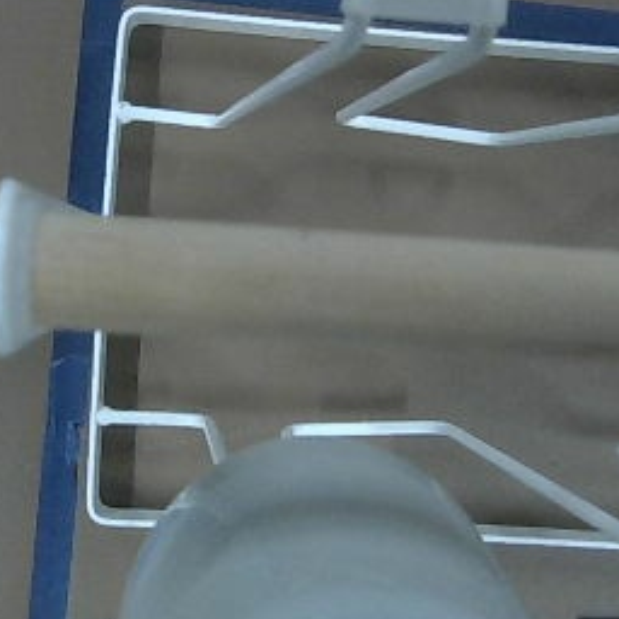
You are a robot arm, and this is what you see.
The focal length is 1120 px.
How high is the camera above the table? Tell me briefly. It's 0.29 meters up.
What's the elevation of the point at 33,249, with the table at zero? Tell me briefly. Its height is 0.17 meters.
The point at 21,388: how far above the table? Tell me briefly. It's 0.00 meters up.
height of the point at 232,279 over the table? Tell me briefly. It's 0.17 meters up.
